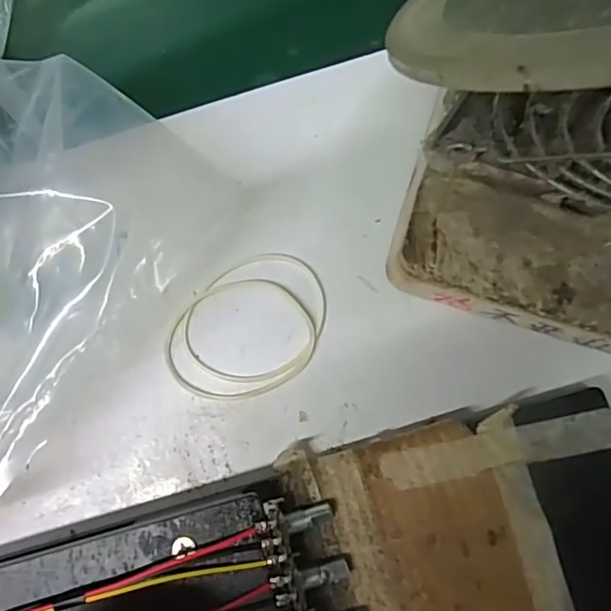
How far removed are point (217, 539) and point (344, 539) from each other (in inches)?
1.61

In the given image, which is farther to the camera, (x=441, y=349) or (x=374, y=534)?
(x=441, y=349)

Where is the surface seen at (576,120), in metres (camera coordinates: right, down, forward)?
(0.062, -0.043, 0.143)

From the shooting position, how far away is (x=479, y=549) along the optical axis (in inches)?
6.93

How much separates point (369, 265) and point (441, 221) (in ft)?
0.102

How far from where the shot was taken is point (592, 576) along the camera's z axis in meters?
0.178

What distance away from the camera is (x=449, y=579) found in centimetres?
17.5

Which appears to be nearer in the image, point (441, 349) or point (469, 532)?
point (469, 532)

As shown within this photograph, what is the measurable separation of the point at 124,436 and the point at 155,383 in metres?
0.022

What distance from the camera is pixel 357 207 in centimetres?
20.1

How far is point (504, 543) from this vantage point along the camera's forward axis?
0.176 m

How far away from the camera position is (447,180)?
0.179 m

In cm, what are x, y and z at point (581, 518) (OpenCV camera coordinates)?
(8.3, 6.6, 18.1)

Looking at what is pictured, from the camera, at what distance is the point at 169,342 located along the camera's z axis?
0.633ft

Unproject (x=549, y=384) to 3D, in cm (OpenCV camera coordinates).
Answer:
(7.9, 2.7, 19.6)

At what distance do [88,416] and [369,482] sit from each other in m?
0.099

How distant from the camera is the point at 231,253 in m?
0.200

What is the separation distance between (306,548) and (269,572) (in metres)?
0.019

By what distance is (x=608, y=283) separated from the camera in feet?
0.581

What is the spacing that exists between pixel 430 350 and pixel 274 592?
0.303ft
